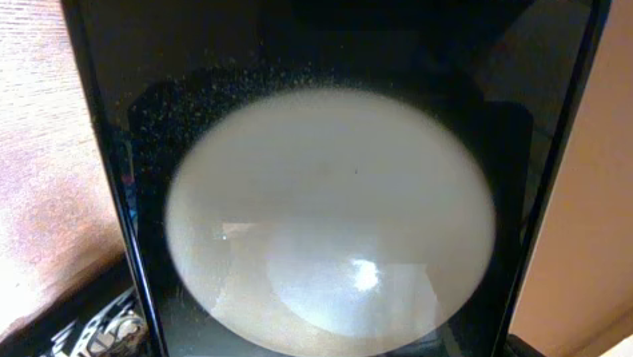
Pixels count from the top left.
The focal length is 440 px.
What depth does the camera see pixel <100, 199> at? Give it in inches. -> 12.4 in
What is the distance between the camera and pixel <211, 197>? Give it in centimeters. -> 7.0 cm
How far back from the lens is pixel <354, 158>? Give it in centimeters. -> 6.6 cm
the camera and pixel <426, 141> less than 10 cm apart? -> yes
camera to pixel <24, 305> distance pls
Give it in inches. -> 12.6 in
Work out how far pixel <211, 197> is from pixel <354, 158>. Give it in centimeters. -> 2.3 cm
